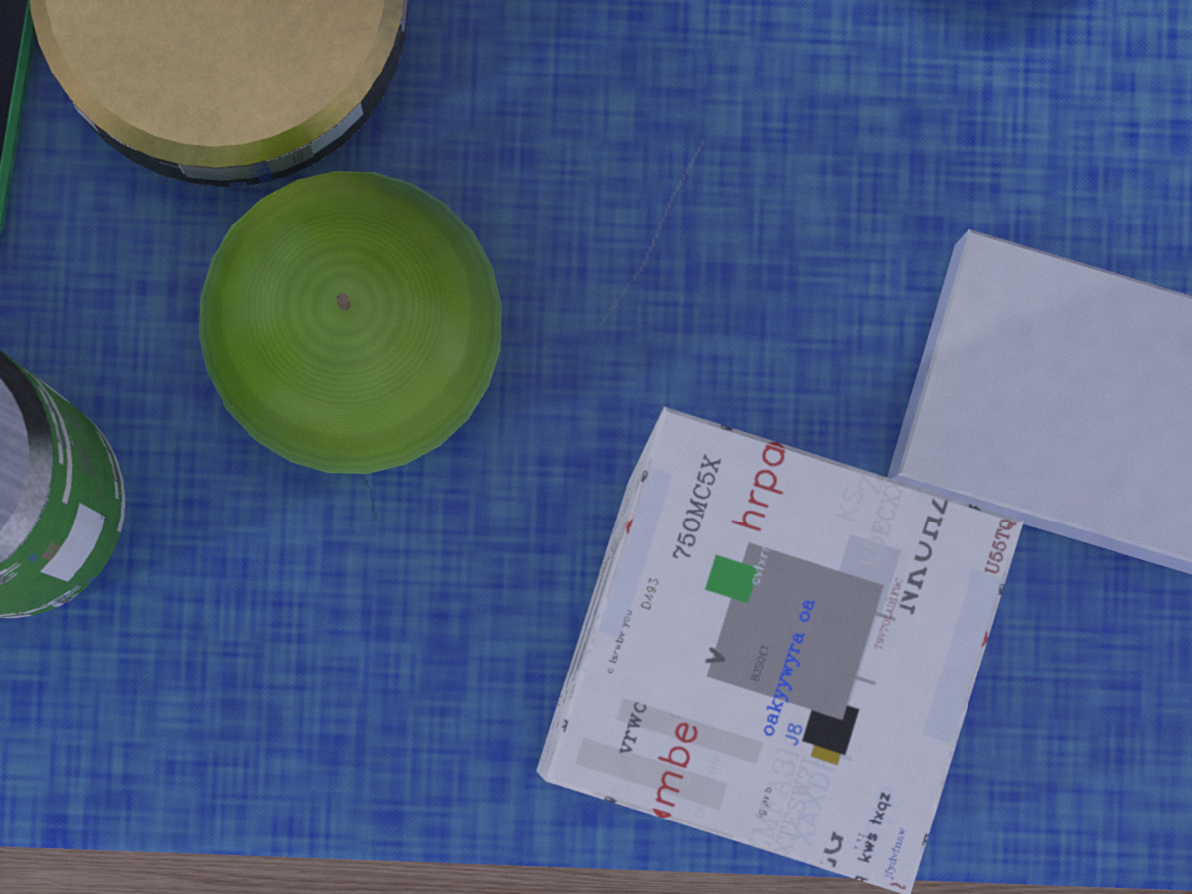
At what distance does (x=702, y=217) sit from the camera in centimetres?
79.4

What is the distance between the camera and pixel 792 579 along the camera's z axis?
1.981 ft

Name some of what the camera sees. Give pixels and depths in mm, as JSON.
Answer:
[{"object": "box", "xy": [780, 650], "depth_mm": 603}]

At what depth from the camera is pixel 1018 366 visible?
30.19 inches

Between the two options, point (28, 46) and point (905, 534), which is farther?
point (28, 46)

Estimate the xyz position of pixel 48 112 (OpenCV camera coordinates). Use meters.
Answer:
(-0.128, -0.078, 0.792)

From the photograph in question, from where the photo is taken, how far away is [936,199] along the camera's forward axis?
79.6 cm

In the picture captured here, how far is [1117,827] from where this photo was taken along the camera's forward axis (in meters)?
0.785

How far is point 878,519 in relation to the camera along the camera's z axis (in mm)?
605

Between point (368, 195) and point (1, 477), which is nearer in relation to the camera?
point (1, 477)

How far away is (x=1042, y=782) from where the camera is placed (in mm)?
785

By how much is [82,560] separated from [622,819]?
13.9 centimetres

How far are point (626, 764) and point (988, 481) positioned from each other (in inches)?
7.49

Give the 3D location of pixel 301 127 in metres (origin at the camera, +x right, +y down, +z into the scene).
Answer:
(-0.066, -0.072, 0.759)

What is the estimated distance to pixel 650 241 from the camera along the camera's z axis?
793 mm

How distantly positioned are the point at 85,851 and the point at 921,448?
39.12 inches

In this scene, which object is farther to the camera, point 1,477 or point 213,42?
point 213,42

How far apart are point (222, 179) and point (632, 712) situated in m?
0.226
